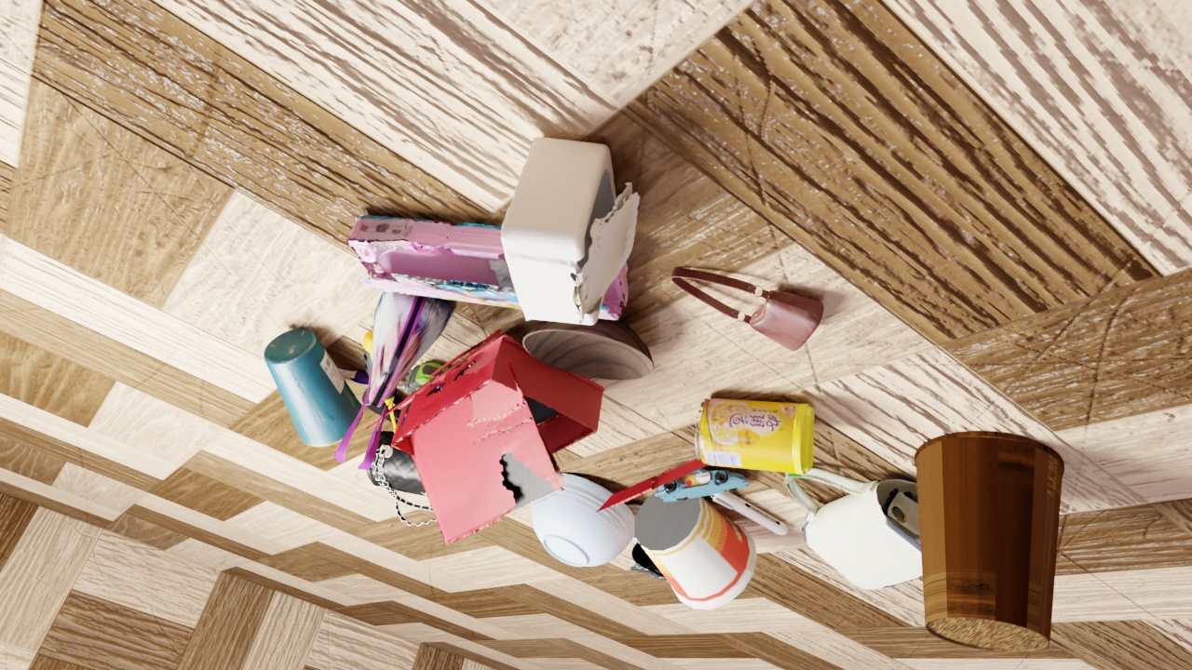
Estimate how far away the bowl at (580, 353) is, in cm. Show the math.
Opposite edges: (525, 349), (648, 349)
Physical span ≈ 11.1 cm
Span in the image = 648 - 525 = 123 px
Focal length ≈ 850 px
Distance from the camera = focal length · physical span / span in the image = 850 · 11.1 / 123 = 76.7 cm
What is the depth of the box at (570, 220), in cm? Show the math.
Opposite edges: (570, 140), (570, 324)
Physical span ≈ 12.7 cm
Span in the image = 324 - 140 = 184 px
Distance from the camera = focal length · physical span / span in the image = 850 · 12.7 / 184 = 58.7 cm
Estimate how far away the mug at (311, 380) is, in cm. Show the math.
Opposite edges: (288, 330), (340, 441)
Physical span ≈ 13.6 cm
Span in the image = √((340 - 288)² + (441 - 330)²) = 123 px
Distance from the camera = focal length · physical span / span in the image = 850 · 13.6 / 123 = 94.0 cm
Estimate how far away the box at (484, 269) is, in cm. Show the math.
Opposite edges: (350, 248), (628, 281)
Physical span ≈ 23.0 cm
Span in the image = √((628 - 350)² + (281 - 248)²) = 280 px
Distance from the camera = focal length · physical span / span in the image = 850 · 23.0 / 280 = 69.8 cm
